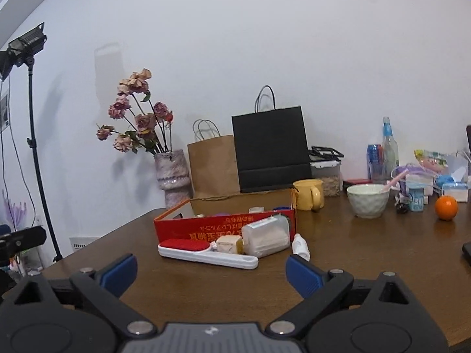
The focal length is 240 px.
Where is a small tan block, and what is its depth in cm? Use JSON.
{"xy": [228, 244], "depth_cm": 45.2}
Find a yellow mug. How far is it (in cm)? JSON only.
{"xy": [308, 194], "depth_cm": 66.9}
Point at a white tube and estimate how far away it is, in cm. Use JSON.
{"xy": [300, 246], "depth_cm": 39.9}
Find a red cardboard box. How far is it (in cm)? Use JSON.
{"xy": [225, 224], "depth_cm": 51.8}
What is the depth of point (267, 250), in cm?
44.0
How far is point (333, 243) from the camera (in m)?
0.44
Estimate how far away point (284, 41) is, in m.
0.79
